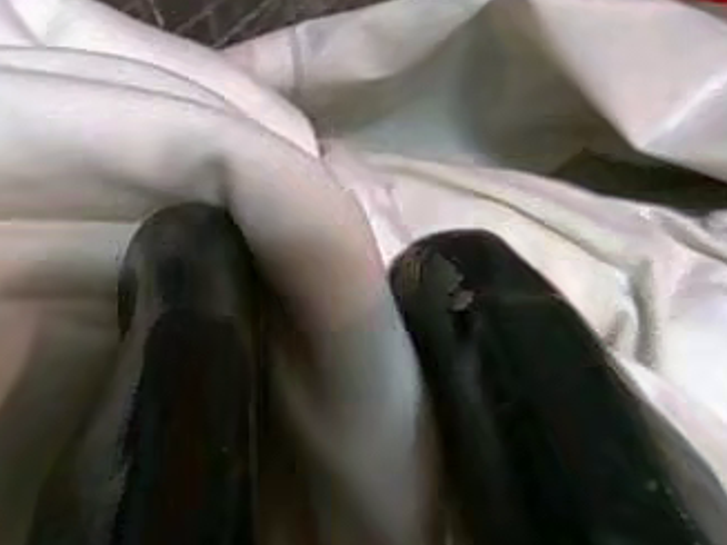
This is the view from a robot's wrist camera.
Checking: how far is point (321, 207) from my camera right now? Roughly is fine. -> Point (321, 207) sits about 9 centimetres away.
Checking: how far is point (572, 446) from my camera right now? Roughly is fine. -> Point (572, 446) sits about 6 centimetres away.
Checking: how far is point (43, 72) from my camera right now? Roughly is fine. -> Point (43, 72) sits about 10 centimetres away.
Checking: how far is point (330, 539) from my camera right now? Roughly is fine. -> Point (330, 539) sits about 8 centimetres away.
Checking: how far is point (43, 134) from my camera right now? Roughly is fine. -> Point (43, 134) sits about 9 centimetres away.
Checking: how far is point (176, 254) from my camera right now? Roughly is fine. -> Point (176, 254) sits about 8 centimetres away.
